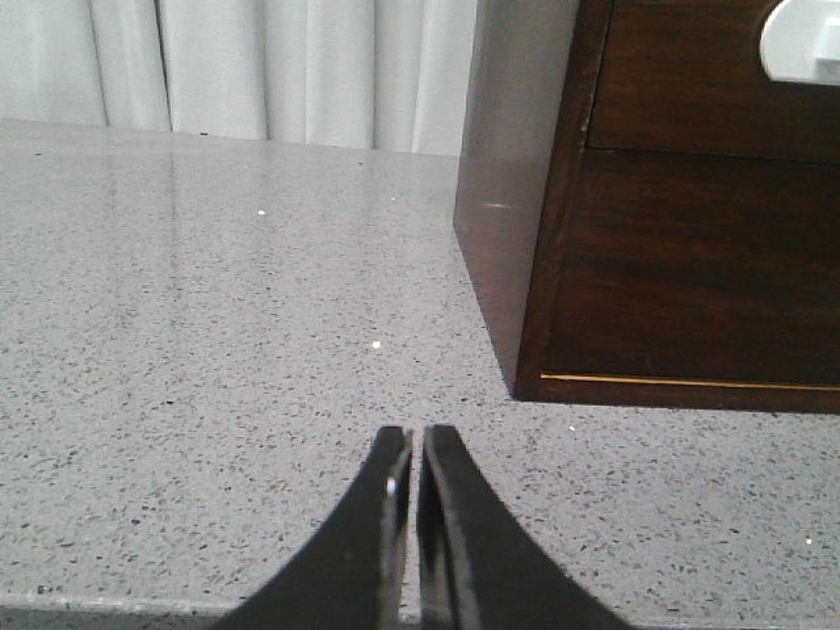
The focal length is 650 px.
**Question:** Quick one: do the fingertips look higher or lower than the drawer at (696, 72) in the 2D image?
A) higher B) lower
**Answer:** B)

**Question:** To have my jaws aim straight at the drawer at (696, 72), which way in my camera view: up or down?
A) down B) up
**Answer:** B)

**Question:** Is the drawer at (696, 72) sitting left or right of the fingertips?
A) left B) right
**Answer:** B)

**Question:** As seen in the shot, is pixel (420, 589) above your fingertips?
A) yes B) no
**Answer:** B)

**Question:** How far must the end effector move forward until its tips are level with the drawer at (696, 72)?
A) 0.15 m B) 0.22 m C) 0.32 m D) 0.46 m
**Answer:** A)

